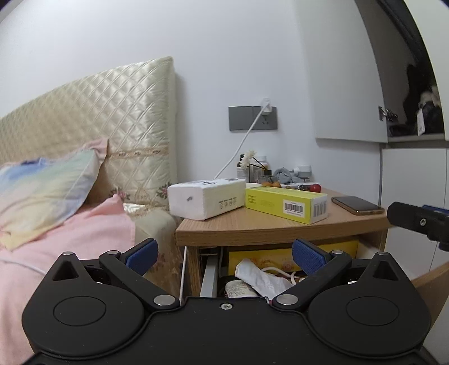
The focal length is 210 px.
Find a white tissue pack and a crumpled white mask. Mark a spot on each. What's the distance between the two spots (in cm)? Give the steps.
White tissue pack: pixel (206, 198), depth ~ 33.5 cm
Crumpled white mask: pixel (261, 276), depth ~ 31.8 cm
Offset across the image ~ 15.6 cm
Depth offset = 33.5 - 31.8 = 1.7 cm
Total distance = sqrt(offset across the image**2 + depth offset**2) = sqrt(15.6**2 + 1.7**2) = 15.7 cm
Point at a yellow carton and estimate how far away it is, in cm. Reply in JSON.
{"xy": [286, 203], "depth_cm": 33.0}
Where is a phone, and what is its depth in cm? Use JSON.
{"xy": [357, 205], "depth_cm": 34.9}
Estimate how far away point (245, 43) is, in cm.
67.2
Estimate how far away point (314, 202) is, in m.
0.29
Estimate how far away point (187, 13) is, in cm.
64.4
